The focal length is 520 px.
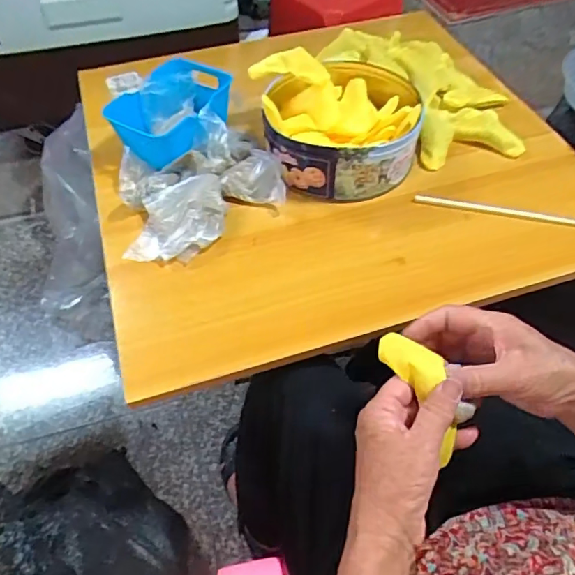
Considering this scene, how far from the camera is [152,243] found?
0.575 metres

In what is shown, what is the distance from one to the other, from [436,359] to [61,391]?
2.941 feet

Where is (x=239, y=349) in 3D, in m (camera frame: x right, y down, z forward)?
(-0.046, 0.060, 0.498)

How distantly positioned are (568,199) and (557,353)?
0.301 m

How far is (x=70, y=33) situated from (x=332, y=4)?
2.121 ft

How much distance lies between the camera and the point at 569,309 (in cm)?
81.4

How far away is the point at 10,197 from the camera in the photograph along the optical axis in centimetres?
138.1

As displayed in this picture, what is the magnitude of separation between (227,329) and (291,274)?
0.090 meters

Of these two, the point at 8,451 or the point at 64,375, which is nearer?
the point at 8,451

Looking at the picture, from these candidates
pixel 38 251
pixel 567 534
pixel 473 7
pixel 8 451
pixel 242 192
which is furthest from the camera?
pixel 473 7

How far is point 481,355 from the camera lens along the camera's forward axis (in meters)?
0.423

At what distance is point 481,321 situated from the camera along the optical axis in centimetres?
40.3

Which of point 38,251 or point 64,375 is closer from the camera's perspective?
point 64,375

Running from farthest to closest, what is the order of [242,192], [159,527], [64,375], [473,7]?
1. [473,7]
2. [64,375]
3. [159,527]
4. [242,192]

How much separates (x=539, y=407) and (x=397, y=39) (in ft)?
2.000

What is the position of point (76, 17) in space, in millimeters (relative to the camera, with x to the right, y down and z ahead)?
(-482, -615, 1190)

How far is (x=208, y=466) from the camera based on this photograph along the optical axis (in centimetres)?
94.3

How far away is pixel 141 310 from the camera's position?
0.535 m

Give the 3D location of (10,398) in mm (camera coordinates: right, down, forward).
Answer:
(-556, 224, 1048)

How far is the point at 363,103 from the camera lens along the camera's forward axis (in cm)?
67.2

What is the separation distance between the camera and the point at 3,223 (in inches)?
53.23

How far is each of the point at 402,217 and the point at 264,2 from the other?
171.9 cm

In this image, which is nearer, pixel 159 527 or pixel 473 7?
pixel 159 527
